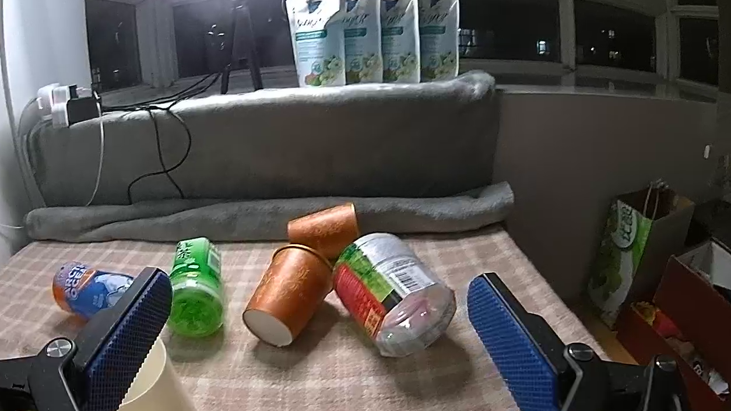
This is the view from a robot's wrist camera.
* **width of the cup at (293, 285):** 0.06 metres
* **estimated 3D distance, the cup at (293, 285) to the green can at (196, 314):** 0.10 metres
